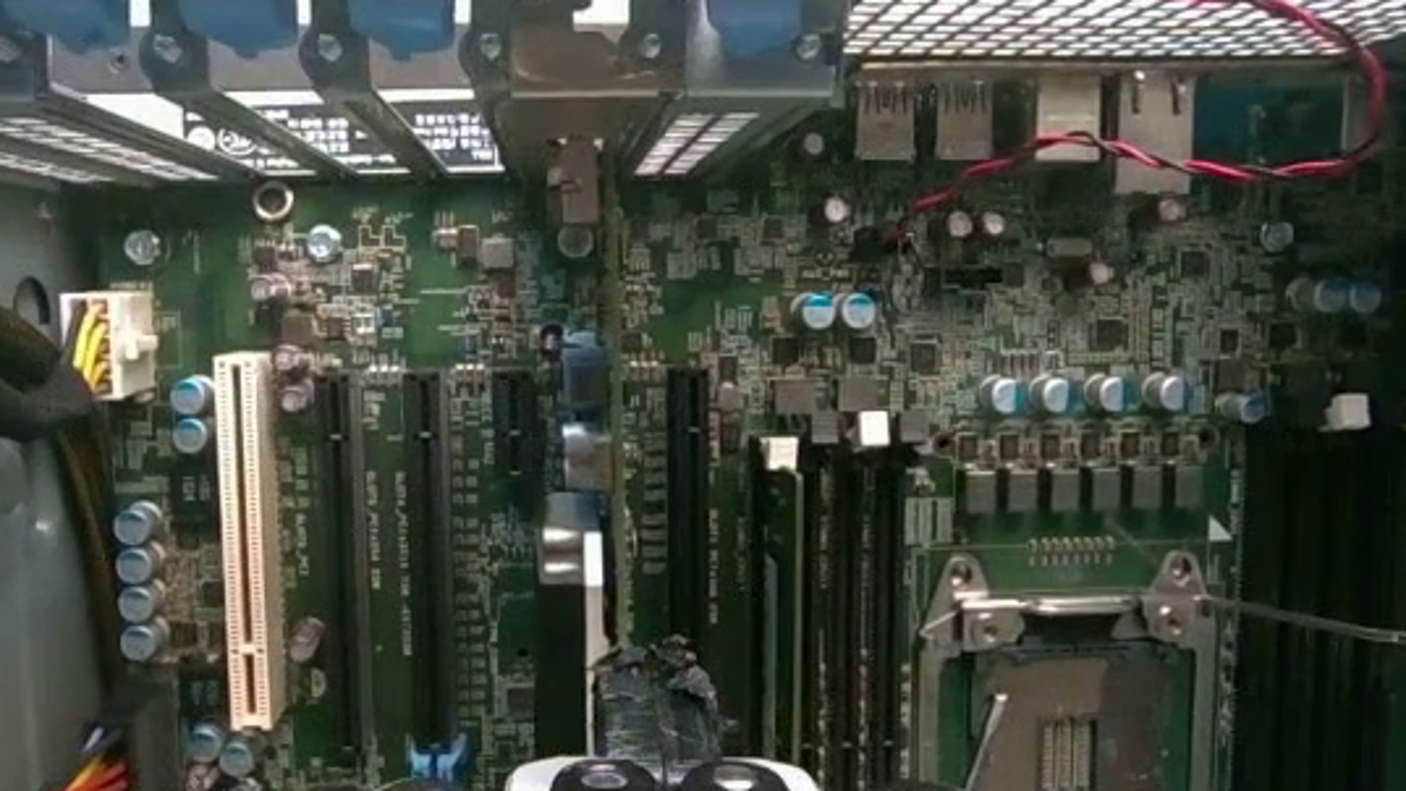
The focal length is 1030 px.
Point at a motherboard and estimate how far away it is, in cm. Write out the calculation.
Position in the image: (815, 446)
Endpoints: (115, 443), (1243, 483)
Size in the image = √((1243 - 115)² + (483 - 443)²) = 1129 px
Physical size ≈ 27.4 cm
Distance = focal length · physical size / size in the image = 1030 · 27.4 / 1129 = 25.0 cm
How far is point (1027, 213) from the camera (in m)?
0.244
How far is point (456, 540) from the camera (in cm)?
24.7
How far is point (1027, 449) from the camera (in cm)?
25.0
